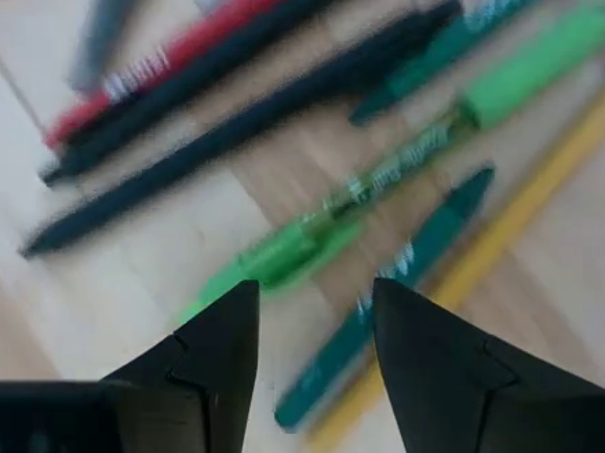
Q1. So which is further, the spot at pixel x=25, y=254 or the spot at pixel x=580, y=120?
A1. the spot at pixel x=25, y=254

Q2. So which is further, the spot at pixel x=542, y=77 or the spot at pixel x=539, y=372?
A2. the spot at pixel x=542, y=77

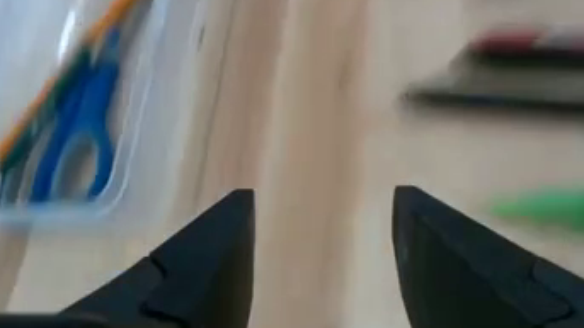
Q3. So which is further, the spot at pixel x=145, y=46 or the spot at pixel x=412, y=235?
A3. the spot at pixel x=145, y=46

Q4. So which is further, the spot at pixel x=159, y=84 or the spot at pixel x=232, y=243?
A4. the spot at pixel x=159, y=84

